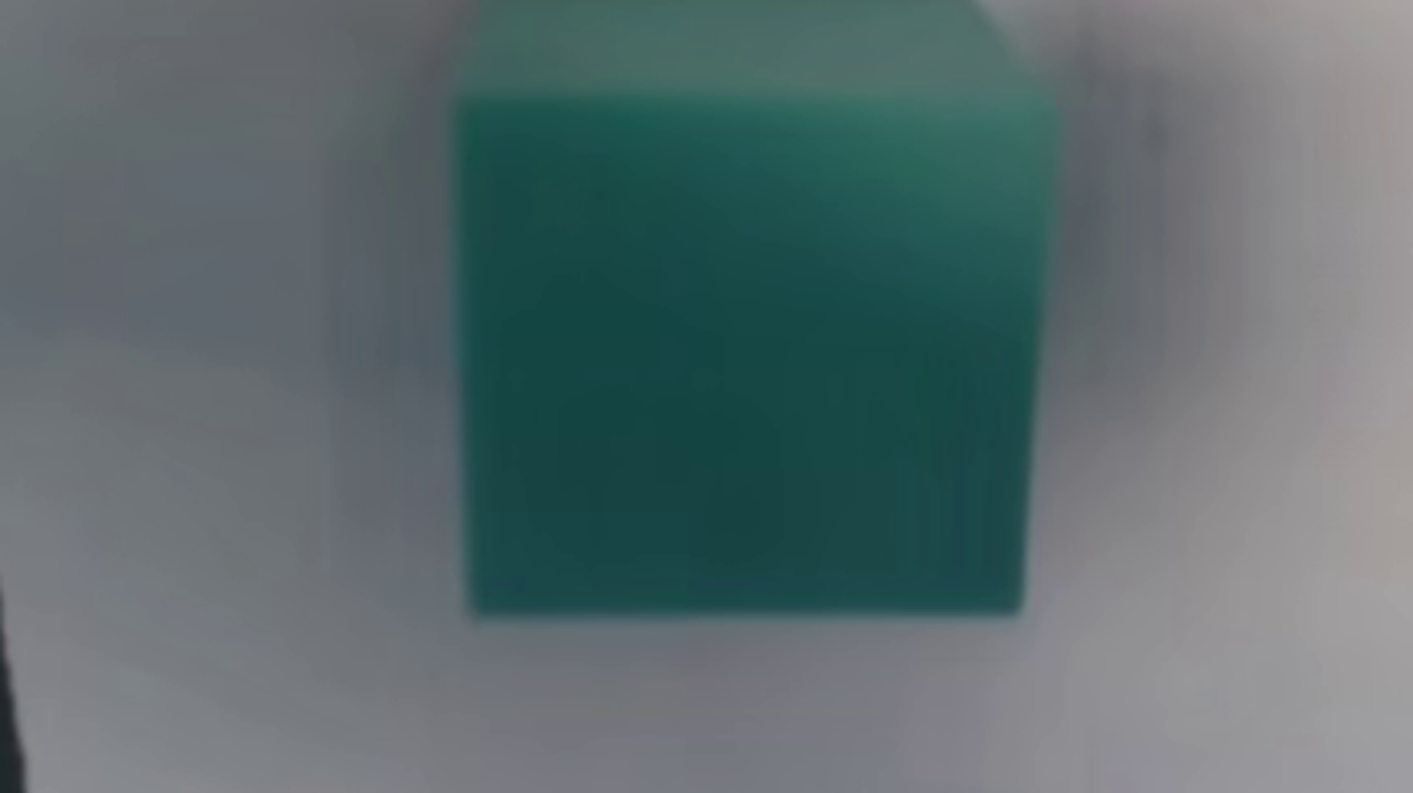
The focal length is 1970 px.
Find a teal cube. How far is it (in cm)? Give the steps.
Location: (758, 197)
Endpoints: (461, 293), (1039, 293)
Size in pixels = 1039 − 461 = 578 px
Real size ≈ 3.9 cm
Depth = focal length × real size / size in pixels = 1970 × 3.9 / 578 = 13.3 cm
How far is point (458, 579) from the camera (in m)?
0.182
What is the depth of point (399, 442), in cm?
17.7
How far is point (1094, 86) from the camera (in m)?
0.167
